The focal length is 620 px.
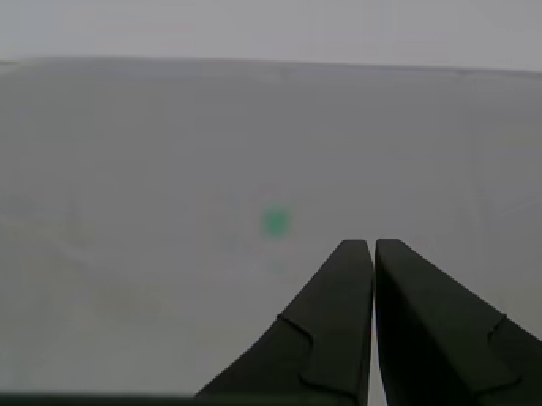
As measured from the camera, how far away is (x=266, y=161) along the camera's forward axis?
495mm

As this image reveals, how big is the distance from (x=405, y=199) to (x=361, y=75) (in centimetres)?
14.8

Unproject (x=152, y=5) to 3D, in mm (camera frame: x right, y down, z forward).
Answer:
(-102, -170, 529)

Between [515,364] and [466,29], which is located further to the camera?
[466,29]

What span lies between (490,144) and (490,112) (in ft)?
0.131

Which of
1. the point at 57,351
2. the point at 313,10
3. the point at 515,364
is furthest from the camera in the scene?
the point at 313,10

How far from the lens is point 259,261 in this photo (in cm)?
43.9

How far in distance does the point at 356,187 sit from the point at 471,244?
0.316ft

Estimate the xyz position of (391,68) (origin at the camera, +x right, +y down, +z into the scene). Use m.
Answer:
(0.112, -0.125, 0.566)

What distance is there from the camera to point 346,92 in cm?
54.5

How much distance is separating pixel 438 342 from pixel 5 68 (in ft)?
1.934

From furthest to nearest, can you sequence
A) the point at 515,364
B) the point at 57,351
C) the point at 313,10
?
the point at 313,10 > the point at 57,351 > the point at 515,364

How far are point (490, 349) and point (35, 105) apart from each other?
0.535 metres

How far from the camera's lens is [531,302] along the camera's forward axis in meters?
0.413

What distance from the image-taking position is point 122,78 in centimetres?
56.0

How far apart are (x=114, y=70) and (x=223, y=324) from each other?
0.277 m

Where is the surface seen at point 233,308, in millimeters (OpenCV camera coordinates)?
(-24, 69, 417)

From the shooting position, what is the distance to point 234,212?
46.5cm

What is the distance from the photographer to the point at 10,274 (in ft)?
1.434

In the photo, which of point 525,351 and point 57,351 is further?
point 57,351

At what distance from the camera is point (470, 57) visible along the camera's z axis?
0.556 metres

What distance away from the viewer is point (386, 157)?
0.497m
